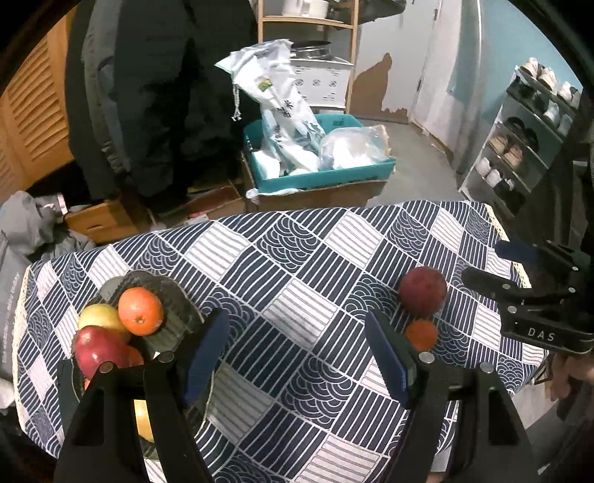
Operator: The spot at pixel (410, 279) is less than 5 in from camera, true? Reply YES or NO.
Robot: NO
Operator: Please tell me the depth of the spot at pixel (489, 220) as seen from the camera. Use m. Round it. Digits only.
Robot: 0.39
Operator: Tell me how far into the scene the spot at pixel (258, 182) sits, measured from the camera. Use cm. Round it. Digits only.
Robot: 48
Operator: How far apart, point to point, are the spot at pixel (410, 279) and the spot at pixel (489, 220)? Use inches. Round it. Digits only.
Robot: 13
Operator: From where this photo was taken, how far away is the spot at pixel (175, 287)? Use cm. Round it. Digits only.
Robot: 24
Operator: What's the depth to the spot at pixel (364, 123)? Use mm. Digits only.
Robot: 1454
